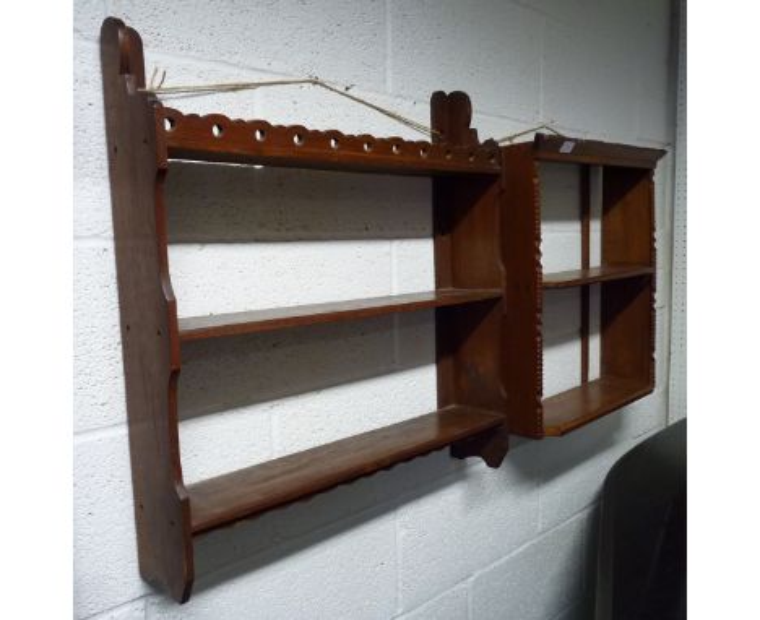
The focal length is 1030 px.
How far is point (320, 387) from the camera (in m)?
1.428
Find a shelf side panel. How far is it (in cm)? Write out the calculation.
Location: (145, 315)
Endpoints: (120, 23), (174, 598)
Size in the image = √((174 − 120)² + (598 − 23)²) = 578 px
True size ≈ 65.0 cm
Distance = focal length × true size ÷ size in the image = 1030 × 65.0 ÷ 578 = 115.8 cm
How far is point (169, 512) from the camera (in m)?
1.167
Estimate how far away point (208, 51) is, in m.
1.276
